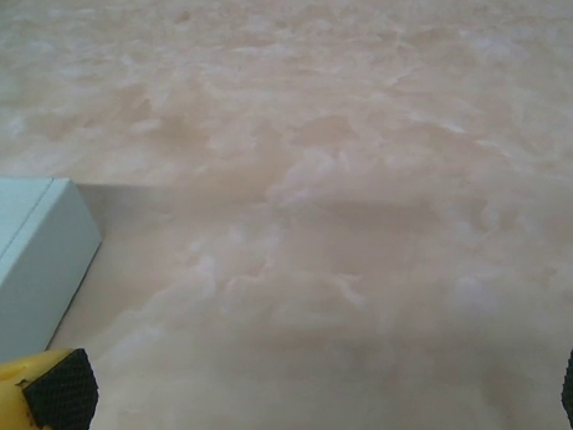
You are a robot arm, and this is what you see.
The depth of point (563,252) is 20.5 cm.
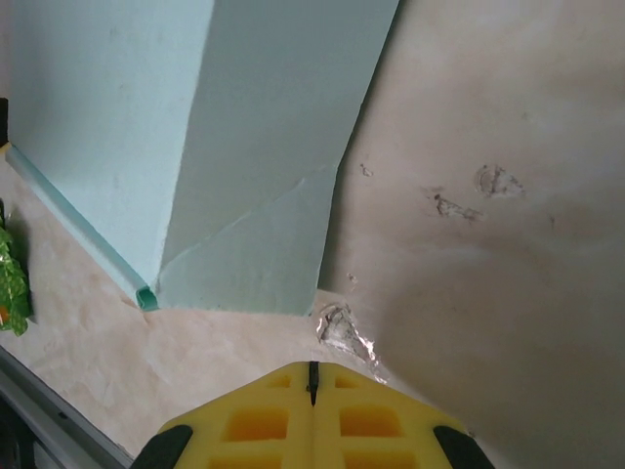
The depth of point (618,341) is 7.1 cm.
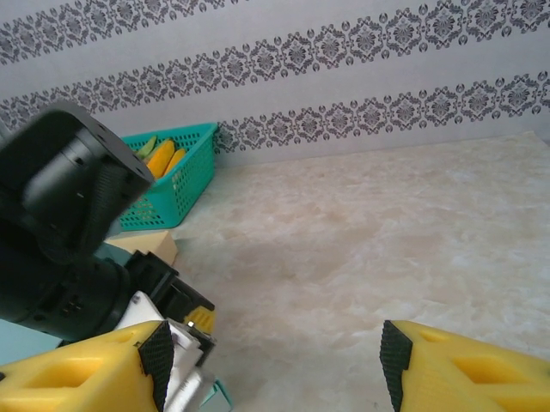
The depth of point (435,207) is 47.4 cm.
